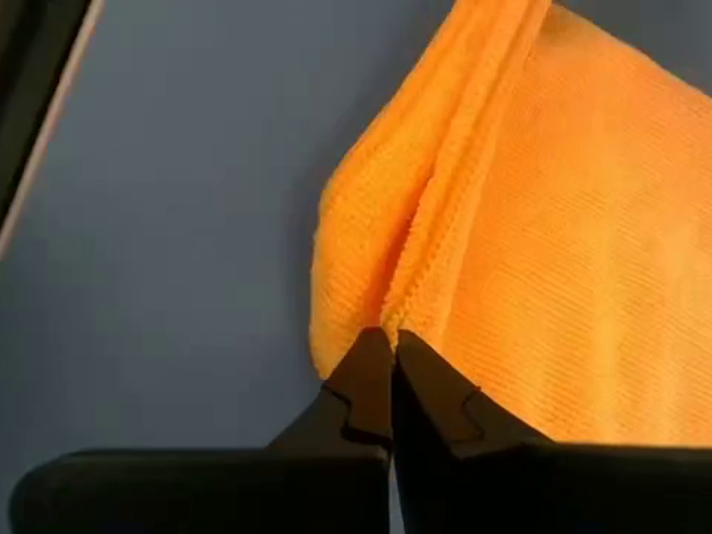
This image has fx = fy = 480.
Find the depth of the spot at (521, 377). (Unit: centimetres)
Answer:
about 14.6 cm
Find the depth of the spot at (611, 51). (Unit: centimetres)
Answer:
about 17.8 cm
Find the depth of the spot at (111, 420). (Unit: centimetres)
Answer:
about 13.4 cm
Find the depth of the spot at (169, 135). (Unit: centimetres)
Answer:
about 15.1 cm
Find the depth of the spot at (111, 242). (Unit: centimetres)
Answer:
about 14.1 cm
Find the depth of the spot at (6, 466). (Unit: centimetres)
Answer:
about 12.3 cm
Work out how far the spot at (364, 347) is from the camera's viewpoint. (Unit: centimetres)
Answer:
about 9.3 cm
